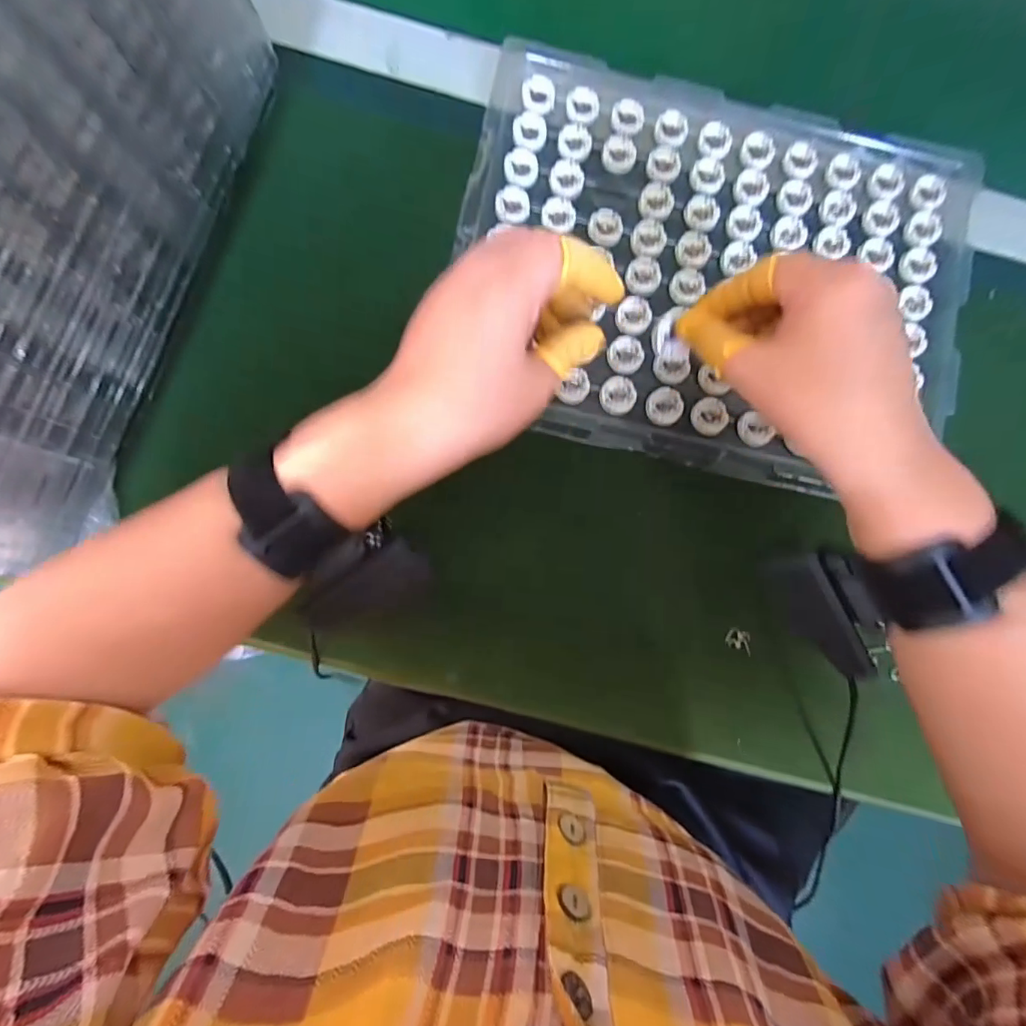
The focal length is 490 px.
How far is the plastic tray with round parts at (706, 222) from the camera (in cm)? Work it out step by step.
Opposite edges: (454, 235), (959, 363)
Actual size ≈ 35.5 cm
Size in the image = √((959 − 454)² + (363 − 235)²) = 521 px
Distance = focal length × actual size ÷ size in the image = 490 × 35.5 ÷ 521 = 33.4 cm
